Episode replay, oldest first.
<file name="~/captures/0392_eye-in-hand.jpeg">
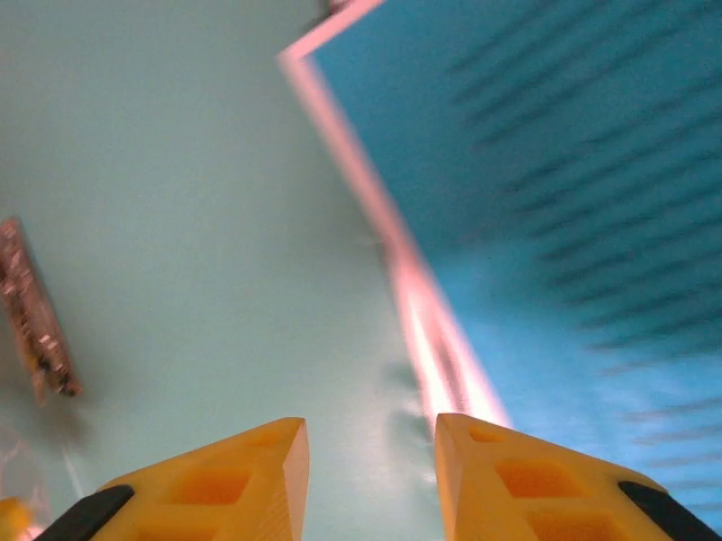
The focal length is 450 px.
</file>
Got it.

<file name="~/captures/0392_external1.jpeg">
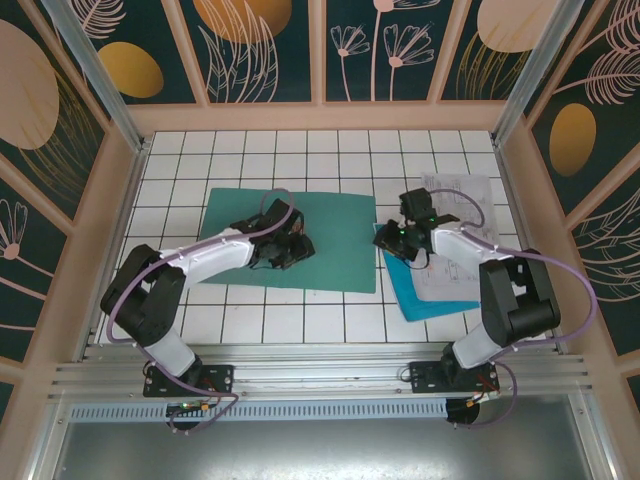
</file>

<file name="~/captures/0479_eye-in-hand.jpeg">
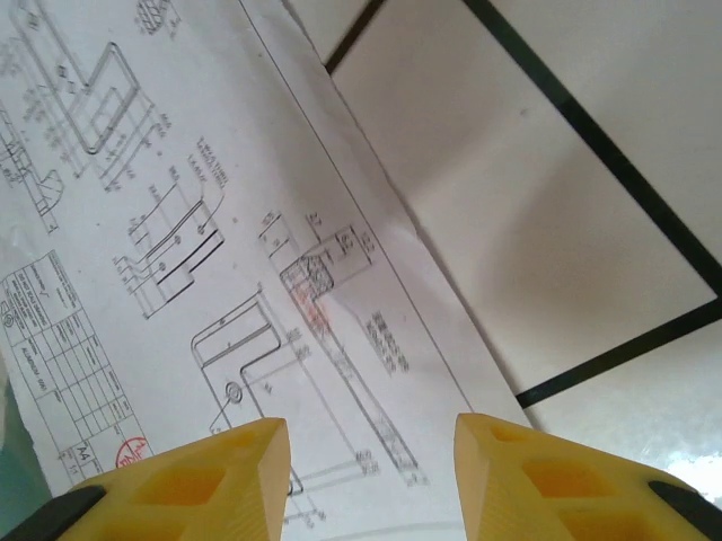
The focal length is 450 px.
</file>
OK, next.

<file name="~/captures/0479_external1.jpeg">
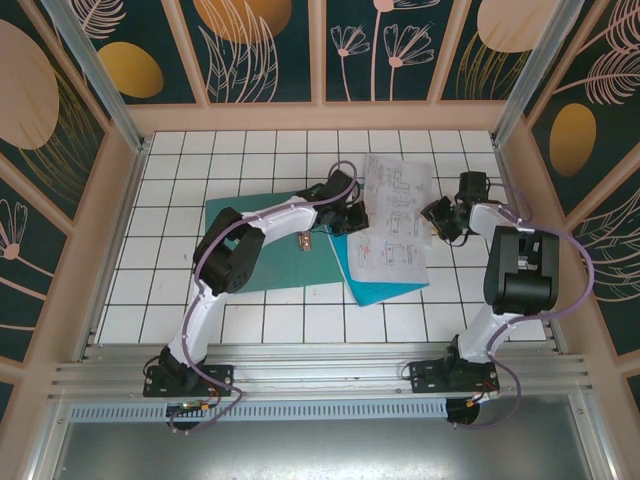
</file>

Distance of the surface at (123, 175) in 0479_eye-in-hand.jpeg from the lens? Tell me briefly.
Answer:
Depth: 17.9 centimetres.
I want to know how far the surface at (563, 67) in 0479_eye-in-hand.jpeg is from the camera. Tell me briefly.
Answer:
Estimated at 9.0 centimetres.
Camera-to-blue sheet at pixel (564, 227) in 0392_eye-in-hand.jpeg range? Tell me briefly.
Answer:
Estimated at 10.5 centimetres.
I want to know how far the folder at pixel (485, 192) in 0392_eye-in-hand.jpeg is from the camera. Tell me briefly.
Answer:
Around 11.2 centimetres.
